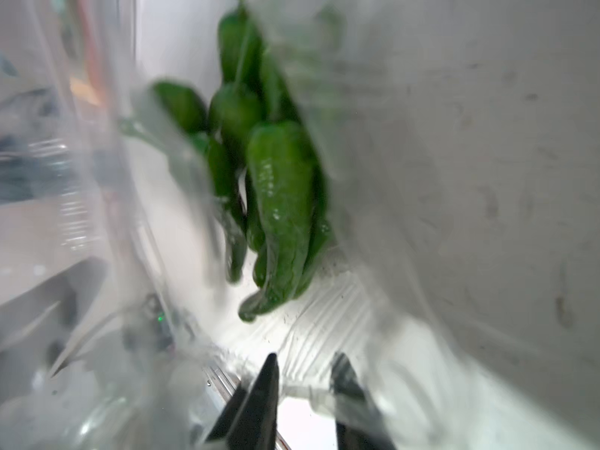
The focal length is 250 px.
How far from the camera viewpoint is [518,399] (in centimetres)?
8.0

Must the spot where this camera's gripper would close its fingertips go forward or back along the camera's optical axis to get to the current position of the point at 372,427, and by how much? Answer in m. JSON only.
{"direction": "back", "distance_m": 0.033}

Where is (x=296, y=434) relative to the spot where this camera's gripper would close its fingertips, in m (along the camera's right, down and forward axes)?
(-0.006, 0.119, 0.123)

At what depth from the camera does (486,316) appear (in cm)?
8.0

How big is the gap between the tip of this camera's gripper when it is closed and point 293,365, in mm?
98

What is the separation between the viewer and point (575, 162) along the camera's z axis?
5.6 cm

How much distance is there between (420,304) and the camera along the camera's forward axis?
0.317 ft

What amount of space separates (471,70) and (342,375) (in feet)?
0.306

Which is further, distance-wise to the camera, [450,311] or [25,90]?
[25,90]

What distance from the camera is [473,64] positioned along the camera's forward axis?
2.53 inches

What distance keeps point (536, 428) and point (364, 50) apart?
0.419 ft

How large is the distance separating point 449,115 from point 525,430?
0.321ft

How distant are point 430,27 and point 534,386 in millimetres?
104

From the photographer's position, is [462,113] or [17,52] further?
[17,52]

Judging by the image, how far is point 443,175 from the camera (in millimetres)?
77

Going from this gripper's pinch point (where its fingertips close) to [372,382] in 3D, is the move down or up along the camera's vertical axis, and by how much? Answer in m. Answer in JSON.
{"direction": "down", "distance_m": 0.024}

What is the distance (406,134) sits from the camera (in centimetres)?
8.2

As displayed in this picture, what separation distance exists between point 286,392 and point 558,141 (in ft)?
0.729

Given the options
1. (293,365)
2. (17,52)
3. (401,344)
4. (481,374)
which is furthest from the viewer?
(17,52)

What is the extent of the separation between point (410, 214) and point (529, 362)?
2.14 inches

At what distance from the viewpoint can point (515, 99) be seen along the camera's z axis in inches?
2.36

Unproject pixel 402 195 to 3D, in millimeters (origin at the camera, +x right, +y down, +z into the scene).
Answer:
(37, -10, 90)

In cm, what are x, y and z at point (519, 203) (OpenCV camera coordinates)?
(5.9, -0.5, 6.5)

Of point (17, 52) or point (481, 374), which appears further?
point (17, 52)

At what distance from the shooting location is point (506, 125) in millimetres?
63

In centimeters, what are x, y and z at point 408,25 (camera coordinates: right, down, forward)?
(3.2, -5.5, 7.3)

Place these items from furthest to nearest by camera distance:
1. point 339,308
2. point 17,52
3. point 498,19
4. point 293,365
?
point 17,52, point 293,365, point 339,308, point 498,19
